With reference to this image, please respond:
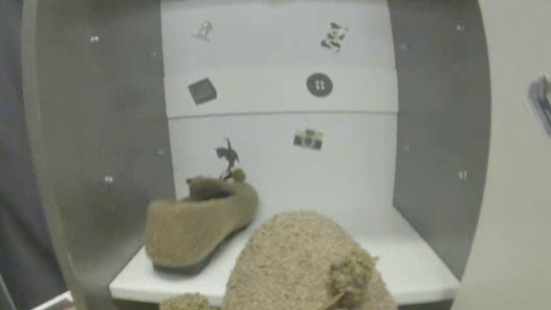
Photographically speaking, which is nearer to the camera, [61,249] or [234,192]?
[61,249]

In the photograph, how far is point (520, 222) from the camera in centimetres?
18.8

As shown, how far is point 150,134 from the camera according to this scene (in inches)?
16.98

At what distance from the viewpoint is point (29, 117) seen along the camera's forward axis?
21.0 centimetres

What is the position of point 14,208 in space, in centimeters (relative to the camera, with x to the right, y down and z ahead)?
(-65.8, 12.9, 67.8)

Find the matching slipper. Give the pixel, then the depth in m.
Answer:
(198, 224), 0.304 m

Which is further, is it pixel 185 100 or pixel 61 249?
pixel 185 100

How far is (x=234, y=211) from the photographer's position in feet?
1.20

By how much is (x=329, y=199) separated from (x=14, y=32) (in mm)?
868

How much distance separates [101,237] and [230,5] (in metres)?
0.42

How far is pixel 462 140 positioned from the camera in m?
0.30

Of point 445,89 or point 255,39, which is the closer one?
point 445,89

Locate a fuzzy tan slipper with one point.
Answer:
(302, 305)

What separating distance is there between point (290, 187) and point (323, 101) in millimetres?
160

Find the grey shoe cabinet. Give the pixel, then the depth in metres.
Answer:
[91, 114], 0.286 metres

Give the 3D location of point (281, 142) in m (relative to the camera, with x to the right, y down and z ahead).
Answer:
(0.009, -0.021, 0.517)

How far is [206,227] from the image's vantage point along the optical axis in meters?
0.31

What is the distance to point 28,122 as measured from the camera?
0.21m

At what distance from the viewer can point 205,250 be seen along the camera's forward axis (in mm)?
308

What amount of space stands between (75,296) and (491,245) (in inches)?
13.71
